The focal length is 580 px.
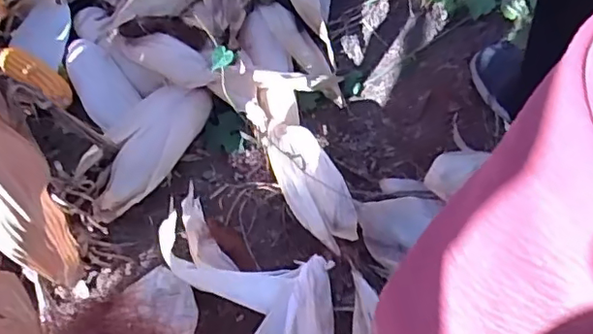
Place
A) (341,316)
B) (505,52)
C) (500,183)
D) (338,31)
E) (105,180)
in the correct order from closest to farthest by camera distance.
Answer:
(500,183) → (341,316) → (105,180) → (505,52) → (338,31)

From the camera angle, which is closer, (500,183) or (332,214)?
(500,183)

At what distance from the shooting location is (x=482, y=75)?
73.4cm

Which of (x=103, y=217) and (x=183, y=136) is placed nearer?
(x=103, y=217)

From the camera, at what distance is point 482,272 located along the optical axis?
0.285m

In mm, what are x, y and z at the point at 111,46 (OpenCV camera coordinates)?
(-249, -163, 785)

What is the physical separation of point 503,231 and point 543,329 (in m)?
0.060

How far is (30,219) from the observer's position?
0.478 metres

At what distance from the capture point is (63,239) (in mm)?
546

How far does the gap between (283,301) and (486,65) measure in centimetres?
40.8

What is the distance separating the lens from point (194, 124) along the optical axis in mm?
762

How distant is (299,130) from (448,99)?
20.2 centimetres

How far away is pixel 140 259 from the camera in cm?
64.0

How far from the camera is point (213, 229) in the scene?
25.85 inches

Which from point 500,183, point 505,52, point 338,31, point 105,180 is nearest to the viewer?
point 500,183

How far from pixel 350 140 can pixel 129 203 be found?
0.973 ft

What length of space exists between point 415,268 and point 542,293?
0.064 m

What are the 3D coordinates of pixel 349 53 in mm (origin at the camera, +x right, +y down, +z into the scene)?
(76, -162, 828)

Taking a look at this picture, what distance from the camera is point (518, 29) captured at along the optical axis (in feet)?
2.580

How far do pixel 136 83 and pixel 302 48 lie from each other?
22.7 centimetres

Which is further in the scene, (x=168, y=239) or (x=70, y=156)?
(x=70, y=156)

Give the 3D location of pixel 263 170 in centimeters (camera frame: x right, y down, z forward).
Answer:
(-4.2, 0.4, 74.3)

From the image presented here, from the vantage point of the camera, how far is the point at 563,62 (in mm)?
267
